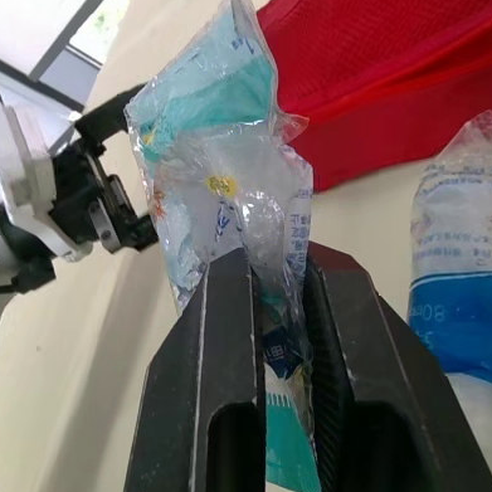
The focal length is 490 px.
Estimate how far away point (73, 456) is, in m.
0.353
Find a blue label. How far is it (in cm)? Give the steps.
Pixel: (467, 316)
Endpoints: (467, 273), (467, 373)
Size in pixels = 373 − 273 = 100 px
True size ≈ 3.2 cm
Depth = focal length × true size / size in pixels = 490 × 3.2 / 100 = 15.7 cm
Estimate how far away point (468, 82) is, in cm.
19.5
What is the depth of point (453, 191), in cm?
17.1
